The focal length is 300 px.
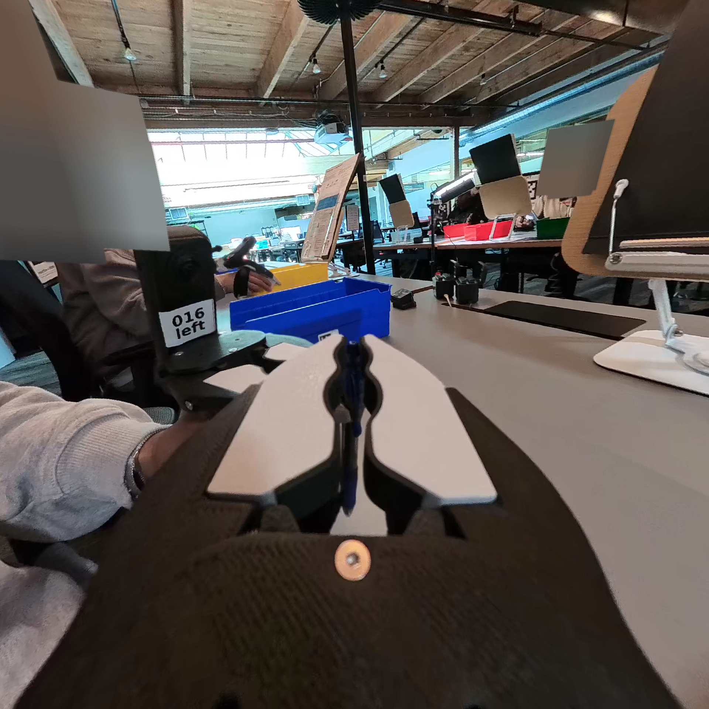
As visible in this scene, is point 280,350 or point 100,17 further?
point 100,17

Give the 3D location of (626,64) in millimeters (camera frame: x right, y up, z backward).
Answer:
(4318, 4605, -4722)

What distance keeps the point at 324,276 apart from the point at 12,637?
0.874 metres

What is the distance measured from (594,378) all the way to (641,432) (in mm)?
103

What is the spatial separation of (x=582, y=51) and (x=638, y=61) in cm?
84.0

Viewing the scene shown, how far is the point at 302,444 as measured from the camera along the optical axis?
0.249 ft

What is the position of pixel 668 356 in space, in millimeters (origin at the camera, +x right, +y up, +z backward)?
(405, -3, -384)

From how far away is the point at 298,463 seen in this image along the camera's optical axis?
7.1 centimetres

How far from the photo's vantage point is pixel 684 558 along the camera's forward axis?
7.14 inches

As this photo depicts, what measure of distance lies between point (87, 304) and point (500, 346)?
1.022m

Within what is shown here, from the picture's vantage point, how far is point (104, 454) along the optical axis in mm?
250

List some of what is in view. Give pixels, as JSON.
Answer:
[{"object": "blue bin", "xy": [307, 307]}]

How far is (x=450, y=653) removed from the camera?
0.041 meters

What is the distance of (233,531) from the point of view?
58 millimetres

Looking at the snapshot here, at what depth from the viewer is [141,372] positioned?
814mm

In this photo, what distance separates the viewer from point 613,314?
1.793ft

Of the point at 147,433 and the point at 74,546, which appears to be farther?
the point at 74,546

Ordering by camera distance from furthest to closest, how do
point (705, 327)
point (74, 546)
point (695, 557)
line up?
1. point (705, 327)
2. point (74, 546)
3. point (695, 557)
